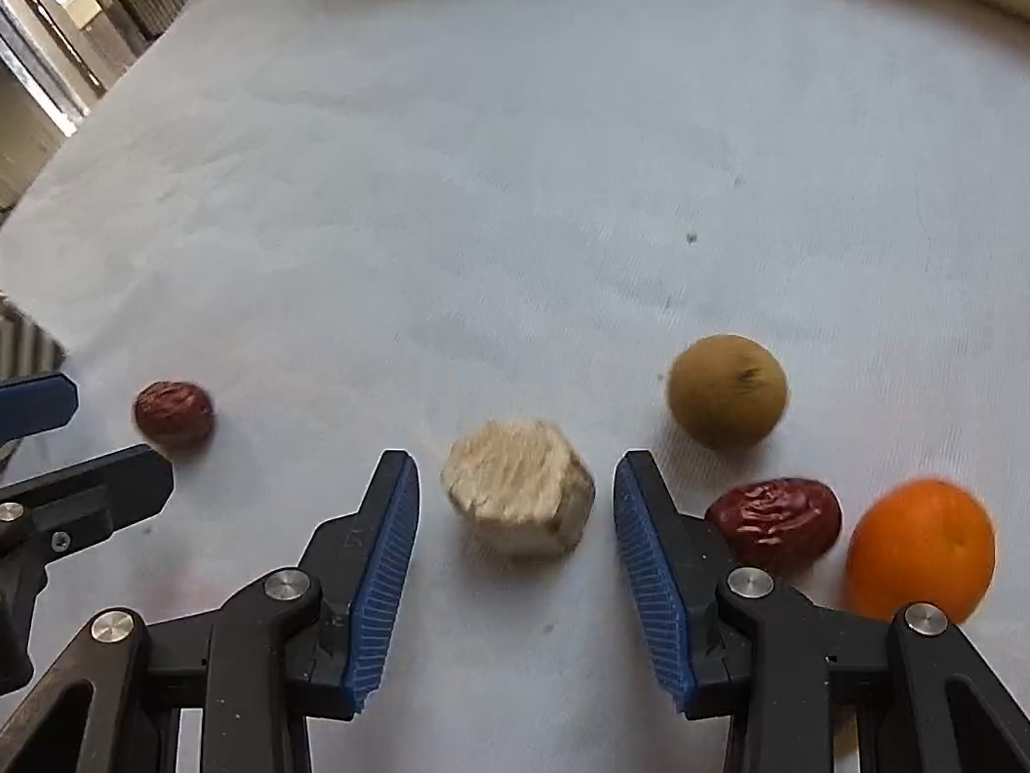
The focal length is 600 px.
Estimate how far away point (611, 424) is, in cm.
13.4
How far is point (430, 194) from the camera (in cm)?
18.5
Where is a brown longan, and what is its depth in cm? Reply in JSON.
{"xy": [726, 404], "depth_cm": 11.3}
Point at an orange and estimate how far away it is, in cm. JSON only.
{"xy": [921, 547], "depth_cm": 8.2}
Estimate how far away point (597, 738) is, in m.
0.099
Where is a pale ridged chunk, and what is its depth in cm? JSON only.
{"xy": [516, 488], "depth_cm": 11.3}
